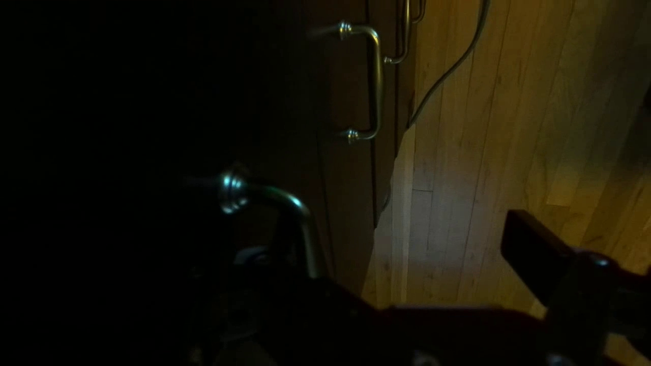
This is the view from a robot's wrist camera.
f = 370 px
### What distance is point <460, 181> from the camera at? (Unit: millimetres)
1110 mm.

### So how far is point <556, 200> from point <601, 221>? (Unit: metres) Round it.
That's roughly 0.14 m.

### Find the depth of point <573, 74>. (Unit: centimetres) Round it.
86 cm from the camera.

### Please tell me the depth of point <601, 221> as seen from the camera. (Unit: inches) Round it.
It's 41 in away.

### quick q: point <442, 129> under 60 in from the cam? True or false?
True

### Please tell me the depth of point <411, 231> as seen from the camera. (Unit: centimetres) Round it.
128 cm.

